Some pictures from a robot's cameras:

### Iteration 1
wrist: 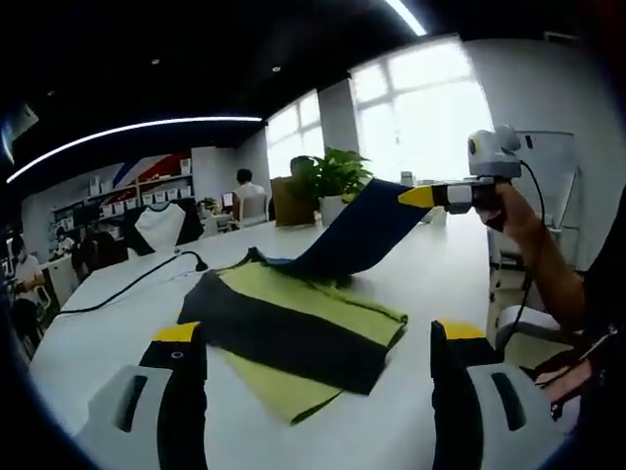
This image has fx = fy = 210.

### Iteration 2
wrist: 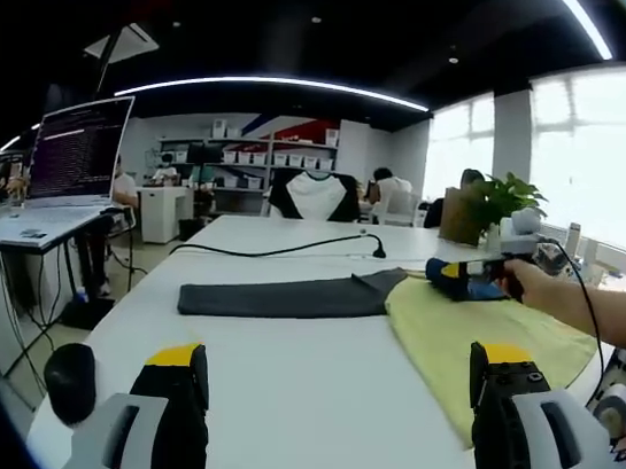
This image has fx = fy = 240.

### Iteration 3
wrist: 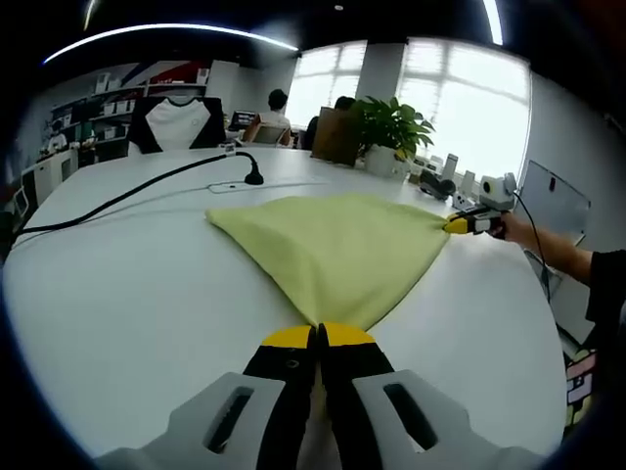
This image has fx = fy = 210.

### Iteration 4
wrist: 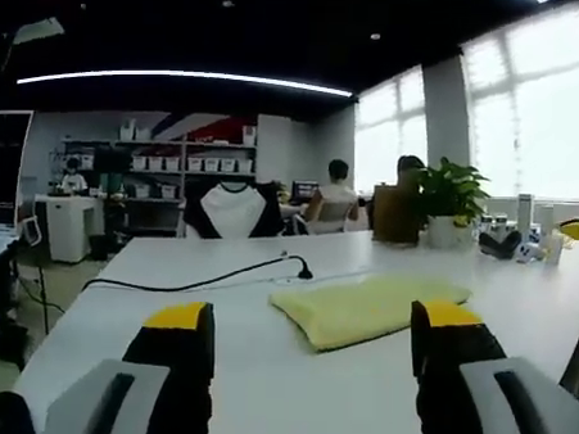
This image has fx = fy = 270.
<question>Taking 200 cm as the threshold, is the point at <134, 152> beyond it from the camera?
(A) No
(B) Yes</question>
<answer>B</answer>
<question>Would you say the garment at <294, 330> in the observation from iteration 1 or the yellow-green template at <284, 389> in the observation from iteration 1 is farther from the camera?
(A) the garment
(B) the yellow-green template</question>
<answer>A</answer>
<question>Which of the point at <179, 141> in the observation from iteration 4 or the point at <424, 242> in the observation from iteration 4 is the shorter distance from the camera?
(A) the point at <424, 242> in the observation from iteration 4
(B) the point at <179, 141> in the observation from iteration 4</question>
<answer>A</answer>
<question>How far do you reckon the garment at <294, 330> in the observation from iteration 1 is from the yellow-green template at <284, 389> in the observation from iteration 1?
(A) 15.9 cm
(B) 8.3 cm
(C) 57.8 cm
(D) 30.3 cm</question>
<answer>B</answer>
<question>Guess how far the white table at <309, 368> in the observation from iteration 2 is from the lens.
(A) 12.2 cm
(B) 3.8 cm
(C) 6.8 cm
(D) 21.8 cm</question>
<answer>D</answer>
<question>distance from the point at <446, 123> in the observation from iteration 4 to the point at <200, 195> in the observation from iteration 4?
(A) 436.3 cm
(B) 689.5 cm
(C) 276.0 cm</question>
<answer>C</answer>
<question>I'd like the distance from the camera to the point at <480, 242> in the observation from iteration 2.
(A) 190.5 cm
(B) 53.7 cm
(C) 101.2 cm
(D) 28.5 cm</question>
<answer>C</answer>
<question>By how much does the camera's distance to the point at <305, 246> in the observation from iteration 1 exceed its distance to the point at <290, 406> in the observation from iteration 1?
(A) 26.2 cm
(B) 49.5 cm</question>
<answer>B</answer>
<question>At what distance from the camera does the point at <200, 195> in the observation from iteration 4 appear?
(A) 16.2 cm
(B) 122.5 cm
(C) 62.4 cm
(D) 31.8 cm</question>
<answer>B</answer>
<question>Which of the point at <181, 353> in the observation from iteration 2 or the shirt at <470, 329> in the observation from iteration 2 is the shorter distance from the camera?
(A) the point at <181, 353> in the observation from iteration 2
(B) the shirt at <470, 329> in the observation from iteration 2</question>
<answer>A</answer>
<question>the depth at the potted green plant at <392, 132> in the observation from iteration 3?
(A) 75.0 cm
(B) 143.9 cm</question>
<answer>A</answer>
